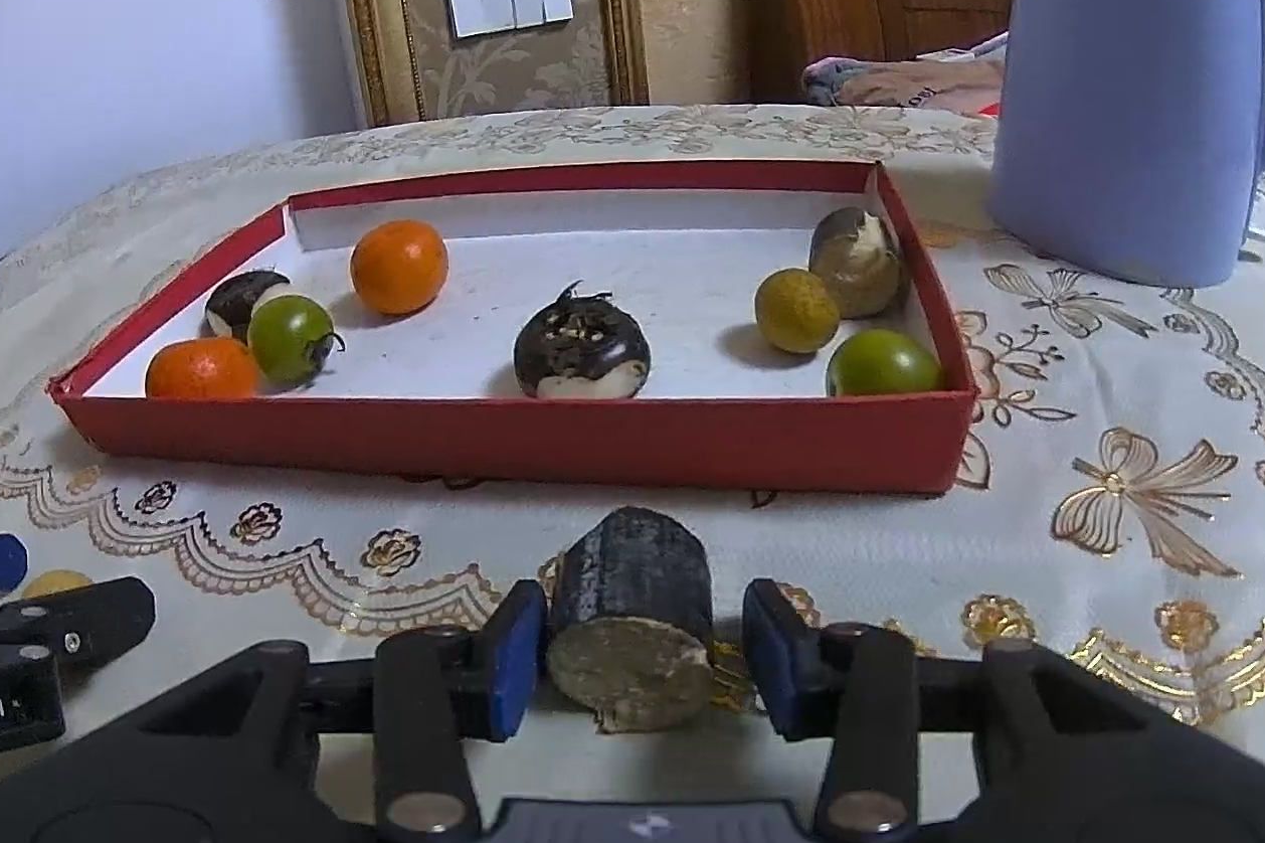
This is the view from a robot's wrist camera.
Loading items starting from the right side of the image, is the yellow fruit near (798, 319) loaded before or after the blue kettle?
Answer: After.
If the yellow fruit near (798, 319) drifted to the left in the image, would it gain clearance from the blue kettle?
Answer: Yes.
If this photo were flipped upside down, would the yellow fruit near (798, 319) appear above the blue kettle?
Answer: Yes.
